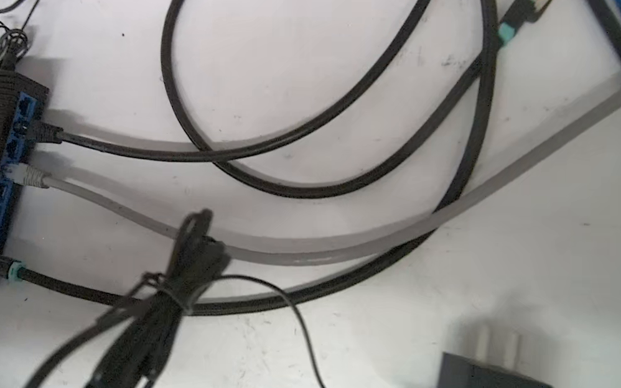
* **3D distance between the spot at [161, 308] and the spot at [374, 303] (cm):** 11.7
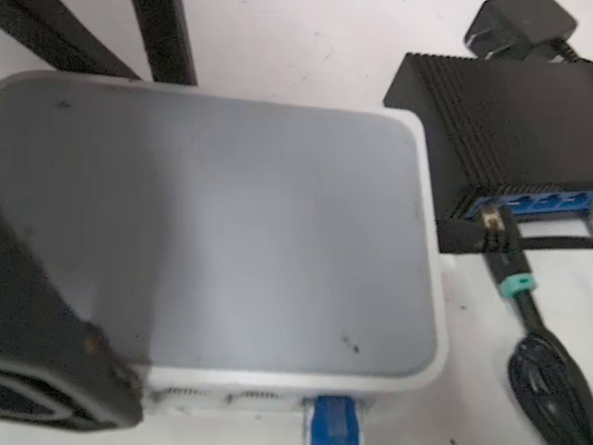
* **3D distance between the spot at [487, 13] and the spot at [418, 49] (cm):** 4.0
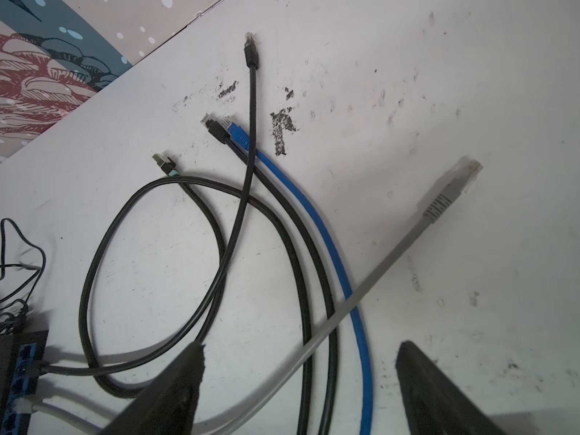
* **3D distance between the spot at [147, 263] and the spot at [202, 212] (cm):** 8.3
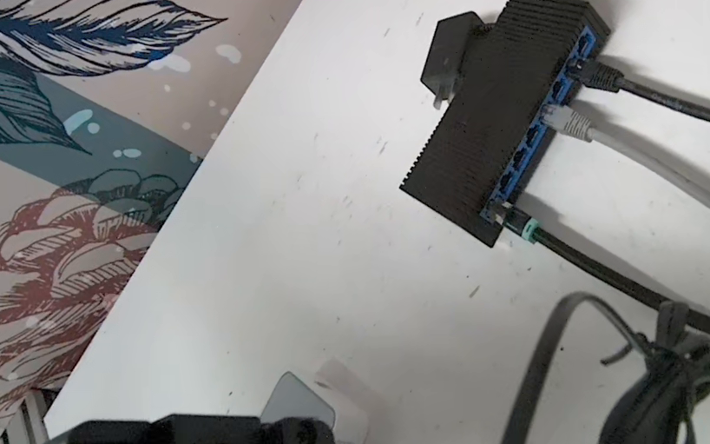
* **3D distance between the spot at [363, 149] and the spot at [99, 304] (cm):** 40.9
